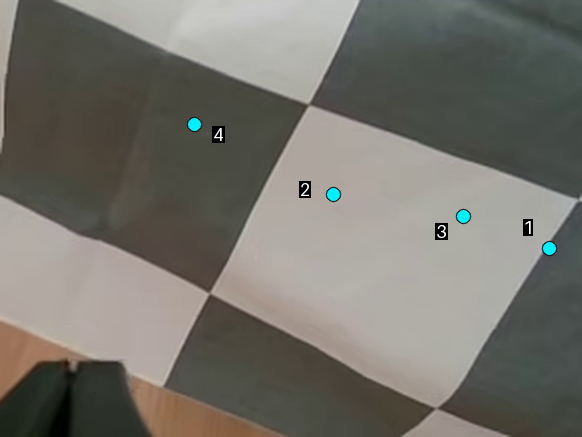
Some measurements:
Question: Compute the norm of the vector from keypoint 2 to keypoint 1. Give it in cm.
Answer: 12.4 centimeters

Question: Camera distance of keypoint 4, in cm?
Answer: 41.5 centimeters

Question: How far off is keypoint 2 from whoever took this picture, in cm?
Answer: 43.8 centimeters

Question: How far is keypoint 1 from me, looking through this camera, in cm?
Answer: 45.9 centimeters

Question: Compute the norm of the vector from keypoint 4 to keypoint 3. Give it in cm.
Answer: 15.7 centimeters

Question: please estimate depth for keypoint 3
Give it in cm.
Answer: 44.7 centimeters

